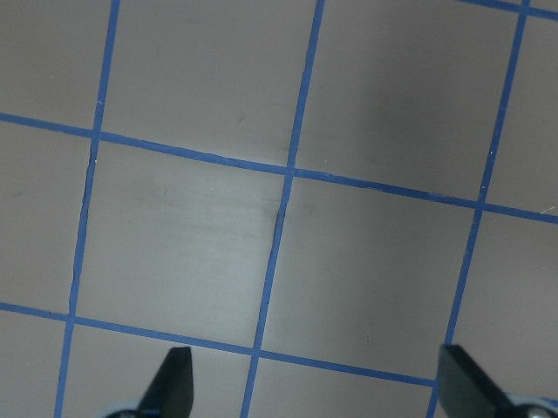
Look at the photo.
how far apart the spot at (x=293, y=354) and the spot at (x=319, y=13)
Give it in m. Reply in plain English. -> A straight line from the spot at (x=293, y=354) to the spot at (x=319, y=13) would be 0.43 m long.
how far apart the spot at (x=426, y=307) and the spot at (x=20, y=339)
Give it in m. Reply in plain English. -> A straight line from the spot at (x=426, y=307) to the spot at (x=20, y=339) would be 0.53 m long.
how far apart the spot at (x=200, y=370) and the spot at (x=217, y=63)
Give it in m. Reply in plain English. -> A straight line from the spot at (x=200, y=370) to the spot at (x=217, y=63) would be 0.39 m long.
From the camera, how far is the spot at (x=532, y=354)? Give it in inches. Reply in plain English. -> The spot at (x=532, y=354) sits 21 in from the camera.
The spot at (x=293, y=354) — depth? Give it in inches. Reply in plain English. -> In camera coordinates, the spot at (x=293, y=354) has a depth of 21 in.
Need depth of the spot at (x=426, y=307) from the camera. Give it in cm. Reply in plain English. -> The spot at (x=426, y=307) appears at a camera distance of 52 cm.
